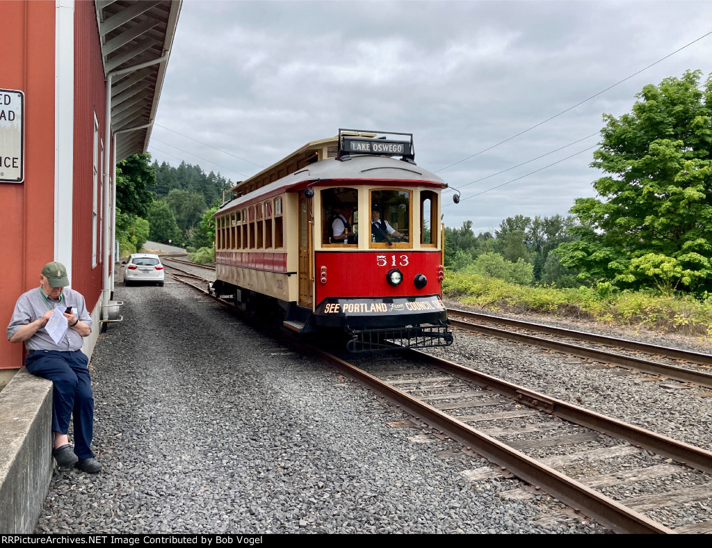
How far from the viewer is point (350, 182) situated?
788cm

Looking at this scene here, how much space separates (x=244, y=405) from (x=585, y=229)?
64.4 ft

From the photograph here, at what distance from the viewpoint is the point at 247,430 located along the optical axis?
5324mm

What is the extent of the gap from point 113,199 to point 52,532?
528 inches

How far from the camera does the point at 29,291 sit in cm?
432

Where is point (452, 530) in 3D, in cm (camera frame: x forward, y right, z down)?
(348, 61, 162)

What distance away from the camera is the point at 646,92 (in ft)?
68.5

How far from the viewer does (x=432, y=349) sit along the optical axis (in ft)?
30.9

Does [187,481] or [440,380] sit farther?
[440,380]

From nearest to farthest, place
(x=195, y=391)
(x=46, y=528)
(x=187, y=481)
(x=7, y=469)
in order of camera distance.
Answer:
(x=7, y=469) < (x=46, y=528) < (x=187, y=481) < (x=195, y=391)

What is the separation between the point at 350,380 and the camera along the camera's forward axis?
7.33m

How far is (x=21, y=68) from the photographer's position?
4.94m

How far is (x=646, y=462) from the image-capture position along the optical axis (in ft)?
14.7

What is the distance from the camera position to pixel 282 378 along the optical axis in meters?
7.45

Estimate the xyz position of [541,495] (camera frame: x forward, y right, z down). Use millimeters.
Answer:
(3928, 1332, 1586)

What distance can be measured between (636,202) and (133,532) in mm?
20960

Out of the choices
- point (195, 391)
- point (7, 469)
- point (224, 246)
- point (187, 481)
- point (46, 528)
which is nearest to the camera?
point (7, 469)

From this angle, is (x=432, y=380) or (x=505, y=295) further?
(x=505, y=295)

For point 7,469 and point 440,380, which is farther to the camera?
point 440,380

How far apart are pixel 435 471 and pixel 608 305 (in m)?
10.7

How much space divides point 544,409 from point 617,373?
2.45 m

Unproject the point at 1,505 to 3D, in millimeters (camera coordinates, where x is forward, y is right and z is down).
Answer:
(2625, -1696, 1107)

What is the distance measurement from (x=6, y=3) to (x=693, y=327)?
12.3 meters
